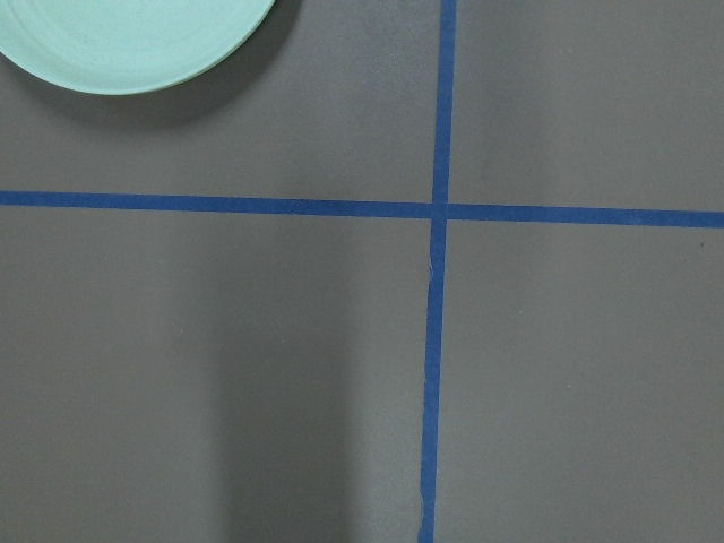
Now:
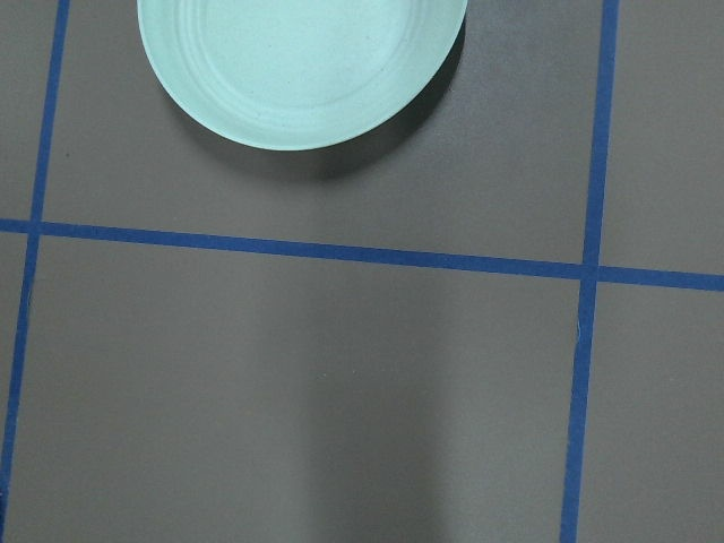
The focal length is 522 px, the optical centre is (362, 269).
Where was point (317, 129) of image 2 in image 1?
[155, 72]
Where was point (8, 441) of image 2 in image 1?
out of view
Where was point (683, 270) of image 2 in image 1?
[529, 204]
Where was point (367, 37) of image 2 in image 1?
out of view
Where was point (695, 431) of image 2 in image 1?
[544, 360]
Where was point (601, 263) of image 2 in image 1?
[450, 200]
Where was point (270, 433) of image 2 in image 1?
[130, 394]
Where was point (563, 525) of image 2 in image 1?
[424, 461]
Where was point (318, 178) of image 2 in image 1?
[164, 125]
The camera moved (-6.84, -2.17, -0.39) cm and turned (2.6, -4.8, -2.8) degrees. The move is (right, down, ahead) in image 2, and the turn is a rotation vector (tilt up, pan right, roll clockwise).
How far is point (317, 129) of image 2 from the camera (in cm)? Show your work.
In image 1: (155, 72)
Lens distortion: small
Corrected for the turn = (155, 72) rotated by (-2.6, 4.8, 2.8) degrees = (216, 95)
Disparity in x = 216 - 317 = -101 px
Pixels from centre = 216 - 362 = -146 px
Depth = (focal length * move right - pixels from centre * move ahead) / disparity = (522 * (-6.84) - (-146) * (-0.39)) / (-101) = (-3570.48 - 56.94) / (-101) = -3627.42 / (-101) = 35.9 cm
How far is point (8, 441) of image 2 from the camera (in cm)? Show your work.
In image 1: out of view, so can't triangulate
Depth by eye ≈ 40.2 cm
